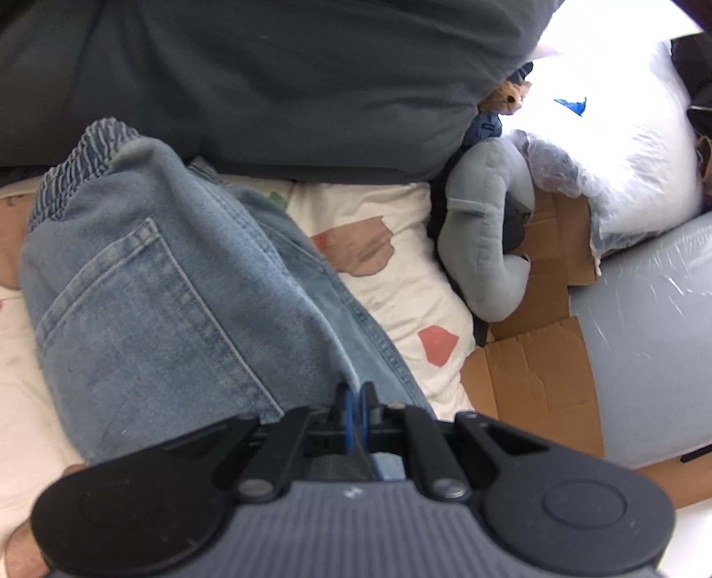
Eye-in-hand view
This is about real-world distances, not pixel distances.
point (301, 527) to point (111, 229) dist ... 6 in
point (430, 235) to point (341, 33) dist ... 11 in
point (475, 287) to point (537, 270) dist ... 8 in
